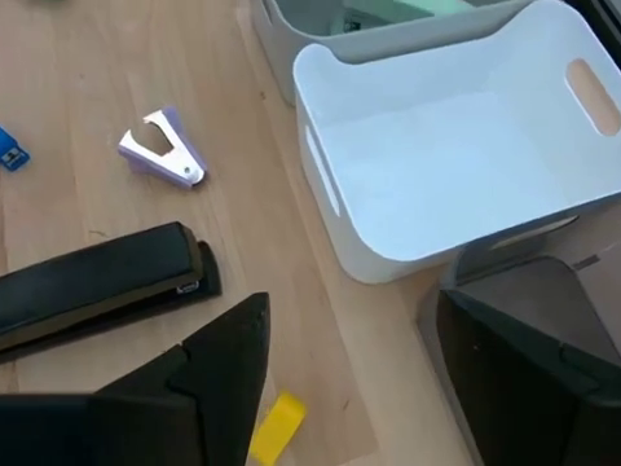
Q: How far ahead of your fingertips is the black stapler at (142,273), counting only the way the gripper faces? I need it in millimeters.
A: roughly 94 mm
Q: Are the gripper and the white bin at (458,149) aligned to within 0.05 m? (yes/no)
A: no
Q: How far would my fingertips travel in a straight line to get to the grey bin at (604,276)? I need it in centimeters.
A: roughly 24 cm
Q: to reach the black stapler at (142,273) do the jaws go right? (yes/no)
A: no
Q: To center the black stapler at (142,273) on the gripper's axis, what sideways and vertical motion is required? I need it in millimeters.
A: 96 mm left and 37 mm down
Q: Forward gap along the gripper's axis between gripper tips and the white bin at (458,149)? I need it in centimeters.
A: roughly 22 cm
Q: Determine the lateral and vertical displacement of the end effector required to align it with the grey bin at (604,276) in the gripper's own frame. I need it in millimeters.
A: 181 mm right and 65 mm down
